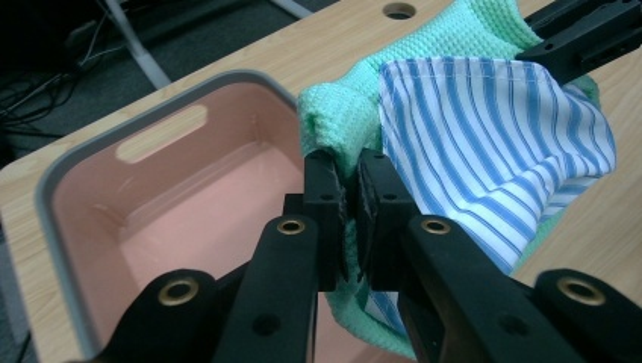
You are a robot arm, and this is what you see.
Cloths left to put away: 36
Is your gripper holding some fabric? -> Yes, my gripper is holding some fabric.
Which one is more in the foreground, the striped cloth at pixel column 483, row 136 or the surface at column 130, row 266? Answer in a sentence. -> The striped cloth at pixel column 483, row 136 is nearer.
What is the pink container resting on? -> A wooden-looking table
Need to know the nearer one: the surface at column 570, row 155 or the surface at column 31, row 171. Answer in a sentence. -> That's the surface at column 570, row 155.
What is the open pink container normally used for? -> Storing or carrying things
Who is nearer to the camera, the surface at column 261, row 165 or the surface at column 91, row 303? Answer in a sentence. -> The surface at column 91, row 303 is closer to the camera.
Find the depth of the pink bin at pixel column 159, row 197. Use centimetres. Answer in a sentence. -> The pink bin at pixel column 159, row 197 sits about 31.9 centimeters away.
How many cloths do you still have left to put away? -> 36 cloths
